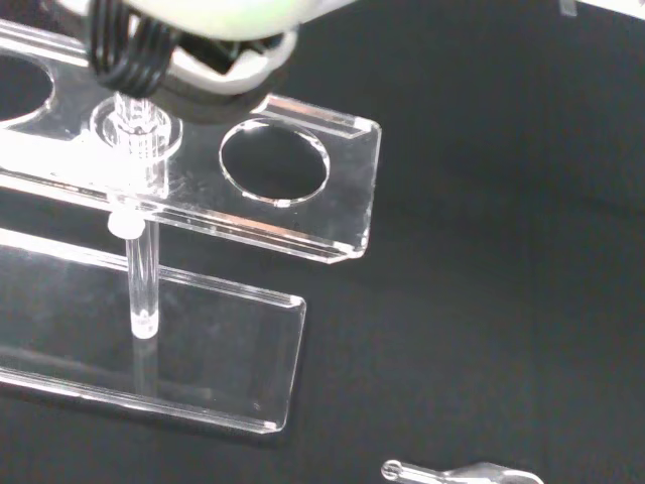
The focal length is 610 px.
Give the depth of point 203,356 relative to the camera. about 39.5 centimetres
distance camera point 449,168 about 54.1 centimetres
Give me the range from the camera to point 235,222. about 23.5 centimetres
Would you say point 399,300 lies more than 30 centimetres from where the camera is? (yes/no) yes
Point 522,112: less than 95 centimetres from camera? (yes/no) yes
